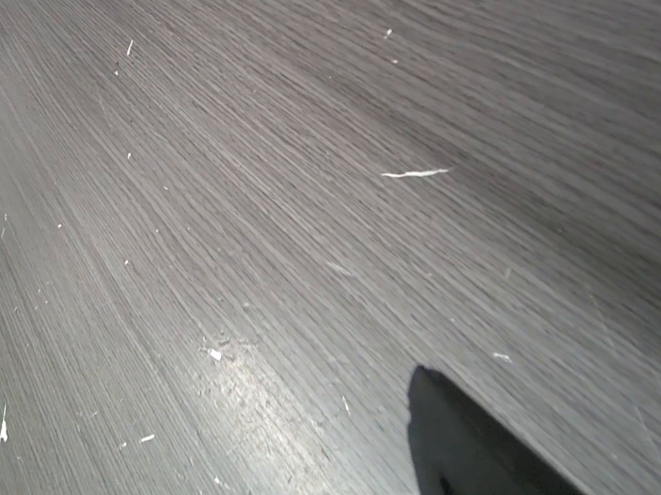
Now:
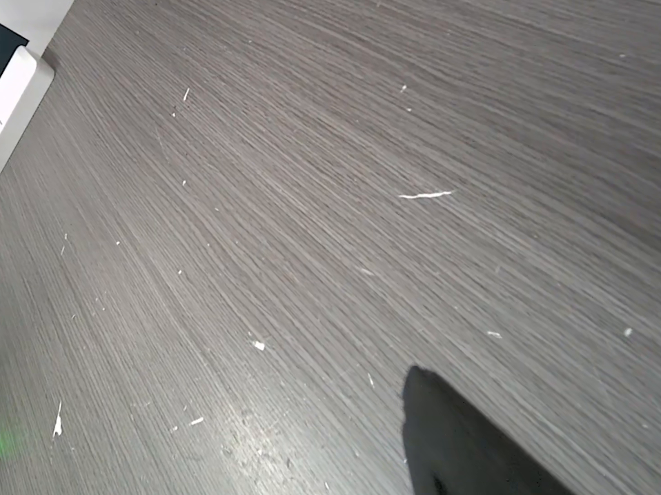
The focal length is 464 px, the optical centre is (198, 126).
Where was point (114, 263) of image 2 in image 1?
[56, 249]
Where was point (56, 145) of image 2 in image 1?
out of view
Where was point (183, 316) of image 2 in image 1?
[130, 313]
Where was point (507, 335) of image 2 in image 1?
[519, 358]
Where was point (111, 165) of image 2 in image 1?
[51, 134]
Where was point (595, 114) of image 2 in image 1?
[647, 63]
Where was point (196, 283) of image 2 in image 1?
[145, 275]
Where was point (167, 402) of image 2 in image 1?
[115, 413]
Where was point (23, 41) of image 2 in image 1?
out of view
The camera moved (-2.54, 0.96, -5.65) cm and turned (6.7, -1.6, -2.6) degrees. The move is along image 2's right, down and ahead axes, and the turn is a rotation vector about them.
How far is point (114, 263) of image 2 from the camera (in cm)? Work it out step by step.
Match in image 1: (56, 249)
Lens distortion: small, but non-square pixels can throw off triangulation
Depth by eye: about 35.9 cm
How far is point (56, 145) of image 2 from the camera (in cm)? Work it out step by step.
Match in image 1: out of view, so can't triangulate
Depth by eye: about 47.1 cm
